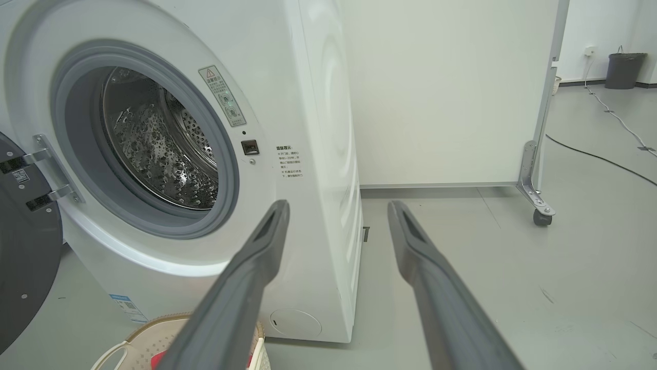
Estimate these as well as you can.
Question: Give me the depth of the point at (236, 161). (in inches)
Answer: Around 13.8 in.

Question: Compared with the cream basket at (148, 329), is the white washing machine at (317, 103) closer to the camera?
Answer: yep

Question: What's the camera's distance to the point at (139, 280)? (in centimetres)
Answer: I'd say 50.7 cm.

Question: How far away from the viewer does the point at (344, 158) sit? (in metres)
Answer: About 0.514 m.

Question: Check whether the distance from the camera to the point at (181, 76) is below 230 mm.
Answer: nope

